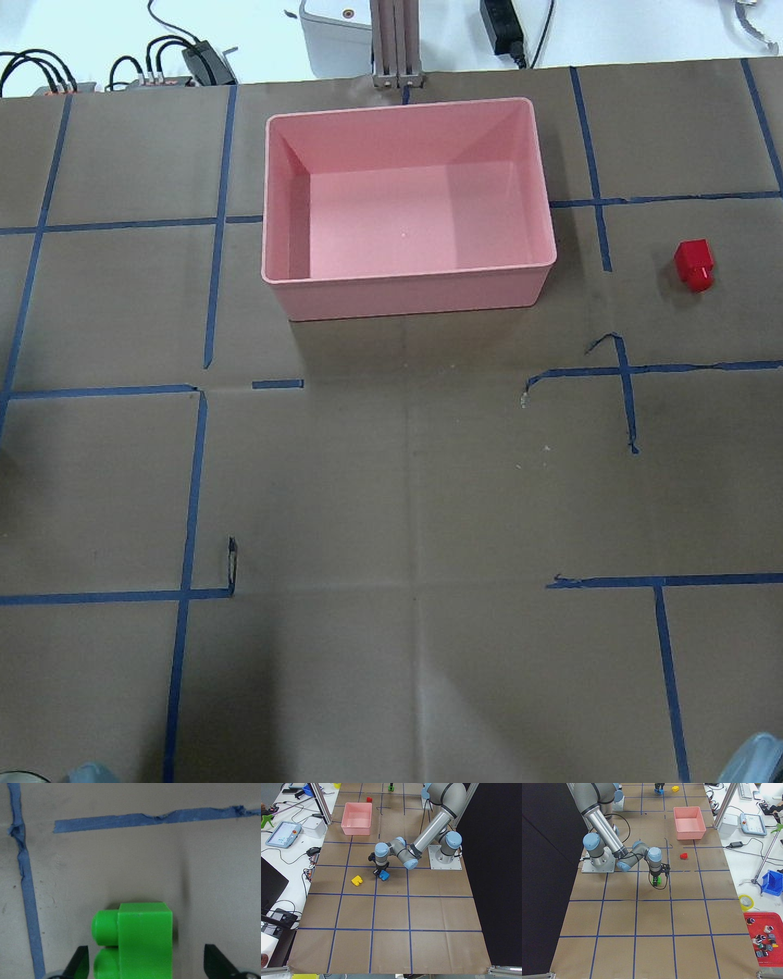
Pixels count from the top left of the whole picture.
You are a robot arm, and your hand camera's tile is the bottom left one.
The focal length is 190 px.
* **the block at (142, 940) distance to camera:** 5.2 inches
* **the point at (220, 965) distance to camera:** 4.6 inches
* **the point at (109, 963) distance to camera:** 5.5 inches
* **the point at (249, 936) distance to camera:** 6.5 inches
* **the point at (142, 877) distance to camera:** 6.2 inches
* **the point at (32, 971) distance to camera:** 6.6 inches
